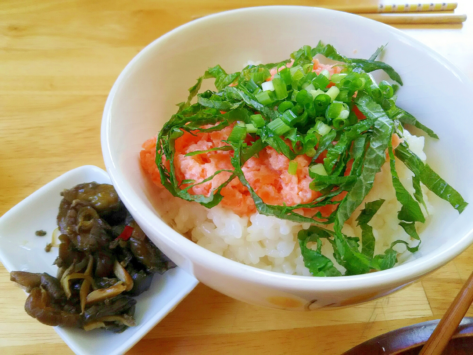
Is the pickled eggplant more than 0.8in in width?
Yes

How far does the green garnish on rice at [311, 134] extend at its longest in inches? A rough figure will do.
4in

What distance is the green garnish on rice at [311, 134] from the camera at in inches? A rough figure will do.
6in

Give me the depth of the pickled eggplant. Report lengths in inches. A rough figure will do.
7in

